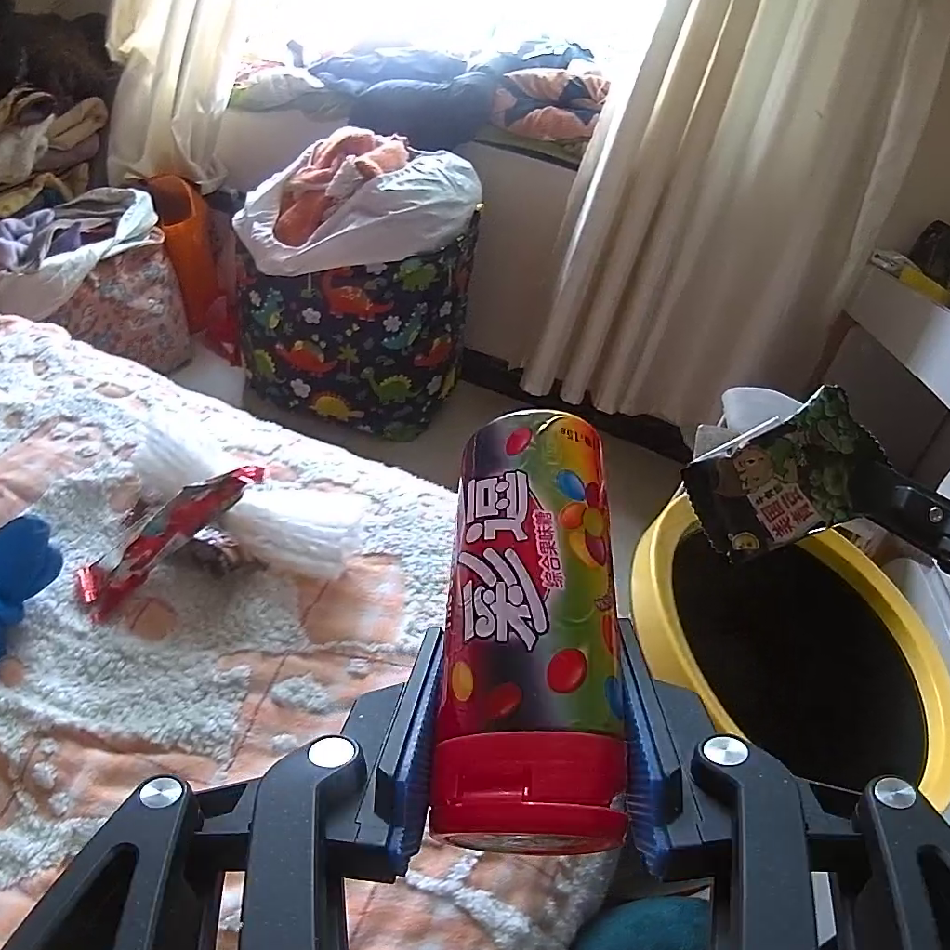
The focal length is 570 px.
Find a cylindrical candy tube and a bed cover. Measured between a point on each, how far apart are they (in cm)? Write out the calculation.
Cylindrical candy tube: pixel (529, 759), depth ≈ 8.5 cm
Bed cover: pixel (137, 692), depth ≈ 19.0 cm
Offset in the image plane ≈ 16.4 cm
Depth offset = 19.0 - 8.5 = 10.5 cm
Distance = √(offset in the image plane² + depth offset²) = √(16.4² + 10.5²) = 19.5 cm
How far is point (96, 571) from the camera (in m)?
0.216
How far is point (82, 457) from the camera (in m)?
0.257
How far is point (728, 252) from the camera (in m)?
1.133
